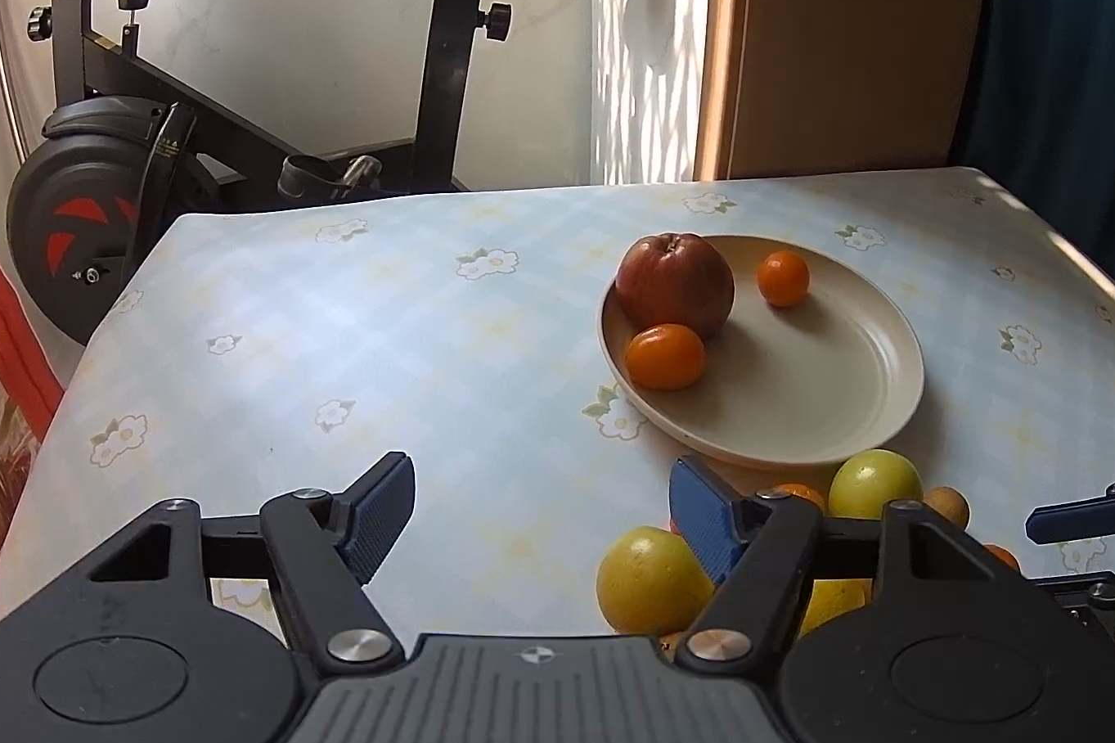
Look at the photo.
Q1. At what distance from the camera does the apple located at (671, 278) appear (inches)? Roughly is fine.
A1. The depth is 13 inches.

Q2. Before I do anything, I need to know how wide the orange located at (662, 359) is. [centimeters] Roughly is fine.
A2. Around 4 centimeters across.

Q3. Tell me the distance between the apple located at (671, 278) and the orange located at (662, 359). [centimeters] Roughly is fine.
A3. Estimated: 5 centimeters.

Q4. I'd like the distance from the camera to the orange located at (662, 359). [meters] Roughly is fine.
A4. The camera is 0.31 meters from the orange located at (662, 359).

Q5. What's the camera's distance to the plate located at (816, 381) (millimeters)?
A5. Maybe 330 millimeters.

